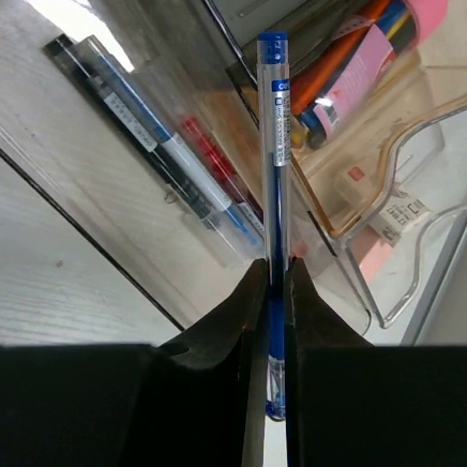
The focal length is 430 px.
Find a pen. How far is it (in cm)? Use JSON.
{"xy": [139, 105], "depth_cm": 18.9}
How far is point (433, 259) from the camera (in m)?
0.364
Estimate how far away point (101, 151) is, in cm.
19.3
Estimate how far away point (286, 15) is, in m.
0.225
